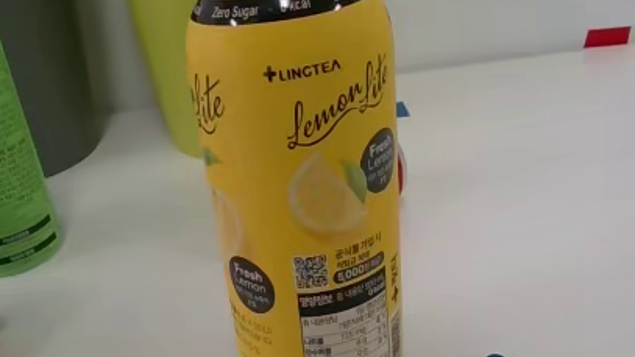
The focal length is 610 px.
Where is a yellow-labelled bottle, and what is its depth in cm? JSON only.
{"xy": [290, 74], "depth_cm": 16.0}
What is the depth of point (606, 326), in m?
0.277
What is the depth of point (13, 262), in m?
0.376
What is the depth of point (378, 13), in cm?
16.8
